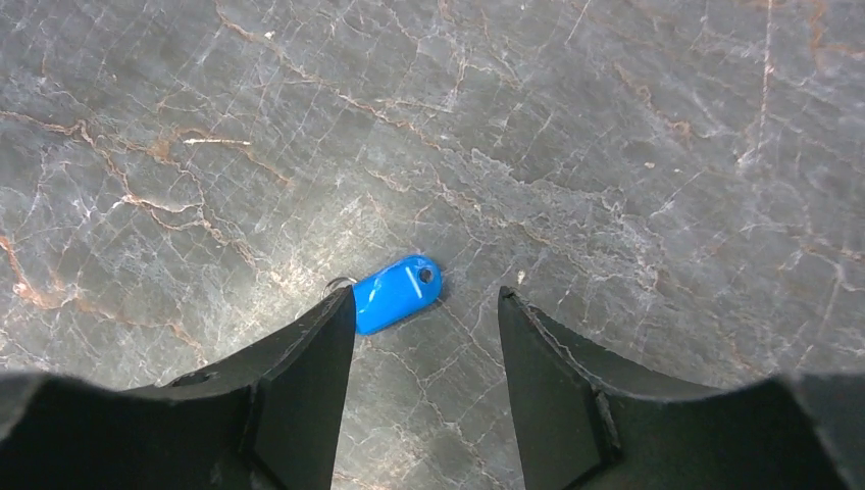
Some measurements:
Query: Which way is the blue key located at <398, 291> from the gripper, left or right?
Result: left
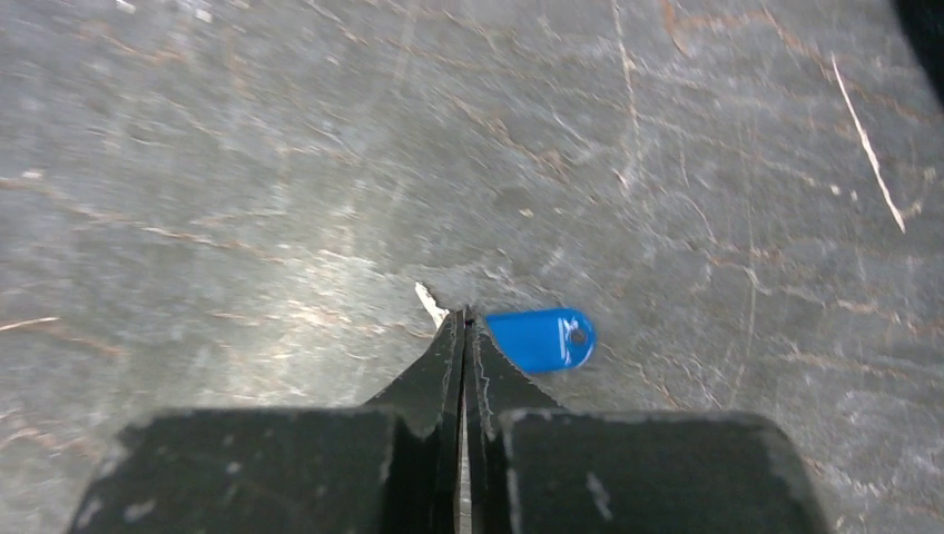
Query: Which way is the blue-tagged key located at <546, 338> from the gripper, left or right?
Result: right
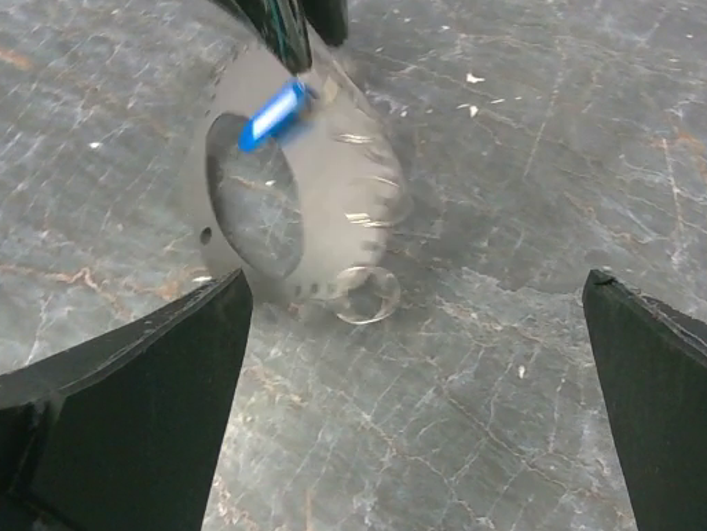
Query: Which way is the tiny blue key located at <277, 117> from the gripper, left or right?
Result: left
